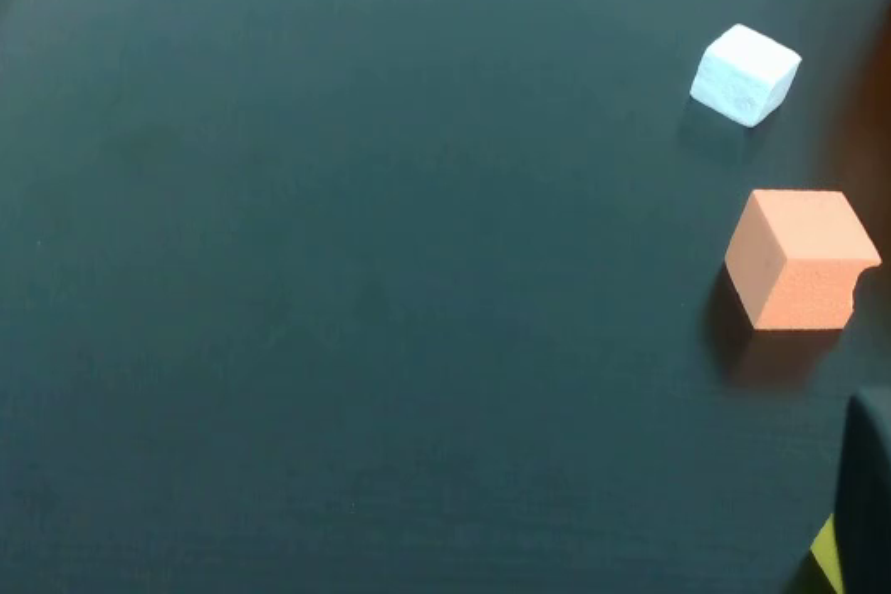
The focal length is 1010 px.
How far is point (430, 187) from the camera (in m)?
0.401
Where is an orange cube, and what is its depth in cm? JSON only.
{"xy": [799, 250], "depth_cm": 34.9}
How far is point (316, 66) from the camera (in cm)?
45.2
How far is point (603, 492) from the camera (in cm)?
30.5
